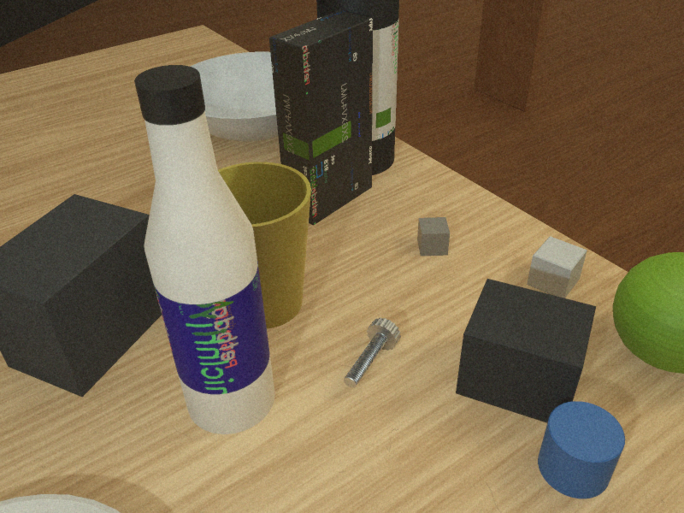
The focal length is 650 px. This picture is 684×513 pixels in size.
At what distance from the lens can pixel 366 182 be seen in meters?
0.64

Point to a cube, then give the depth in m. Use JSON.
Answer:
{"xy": [433, 236], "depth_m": 0.549}

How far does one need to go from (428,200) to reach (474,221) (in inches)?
2.12

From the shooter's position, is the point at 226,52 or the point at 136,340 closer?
the point at 136,340

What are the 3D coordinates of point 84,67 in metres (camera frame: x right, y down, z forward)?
(-0.364, -0.266, 0.913)

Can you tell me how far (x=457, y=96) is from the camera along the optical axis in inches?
95.65

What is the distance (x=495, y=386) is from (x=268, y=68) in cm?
53.5

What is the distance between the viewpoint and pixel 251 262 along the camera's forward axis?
1.181ft

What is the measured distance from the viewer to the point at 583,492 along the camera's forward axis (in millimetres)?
375

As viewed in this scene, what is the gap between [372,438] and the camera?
0.42m

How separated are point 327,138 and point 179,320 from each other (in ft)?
0.84

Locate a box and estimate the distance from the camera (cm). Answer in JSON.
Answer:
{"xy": [523, 350], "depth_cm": 39.4}

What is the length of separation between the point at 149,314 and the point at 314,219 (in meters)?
0.18

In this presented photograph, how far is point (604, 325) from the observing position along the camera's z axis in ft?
1.61

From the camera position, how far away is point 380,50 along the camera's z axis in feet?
1.94

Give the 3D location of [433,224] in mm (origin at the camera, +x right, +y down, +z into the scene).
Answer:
(79, -28, 558)

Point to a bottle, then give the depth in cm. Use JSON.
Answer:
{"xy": [203, 261], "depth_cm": 33.5}

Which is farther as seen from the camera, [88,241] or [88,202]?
[88,202]

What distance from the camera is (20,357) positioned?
453mm

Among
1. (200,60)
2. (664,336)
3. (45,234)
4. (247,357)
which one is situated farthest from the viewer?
(200,60)
